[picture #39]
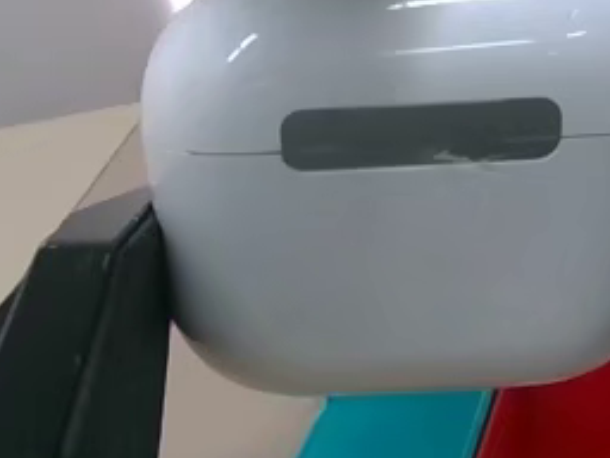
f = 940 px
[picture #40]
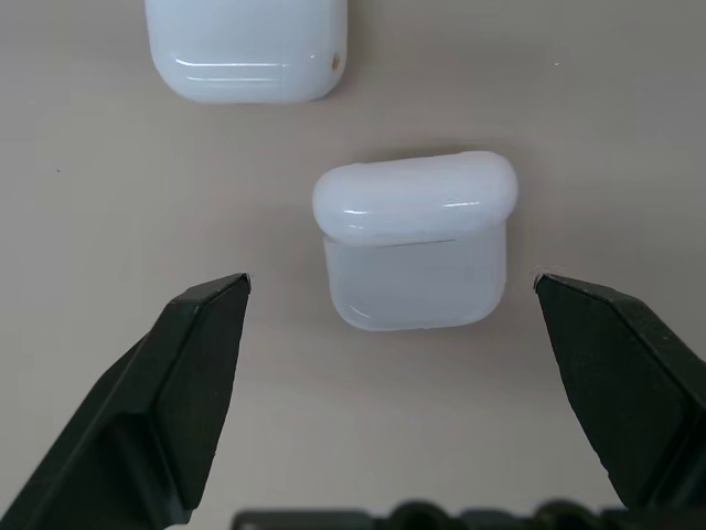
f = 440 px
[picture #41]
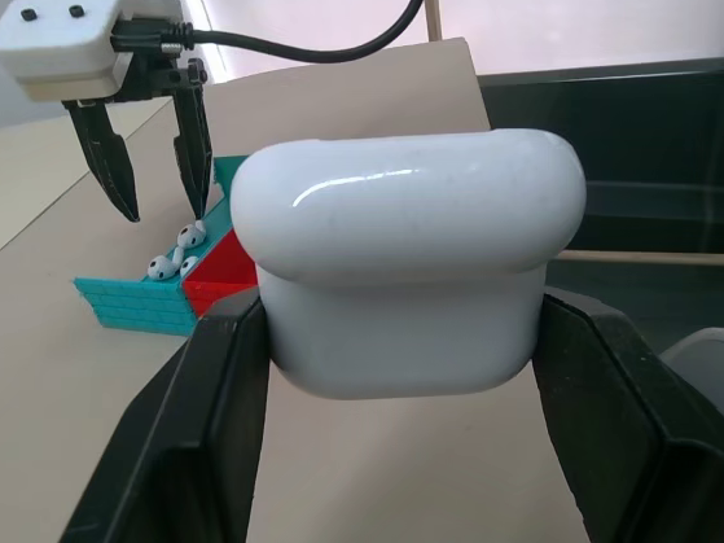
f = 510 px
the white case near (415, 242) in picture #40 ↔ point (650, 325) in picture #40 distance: 5.5 cm
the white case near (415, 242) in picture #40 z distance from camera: 11.1 cm
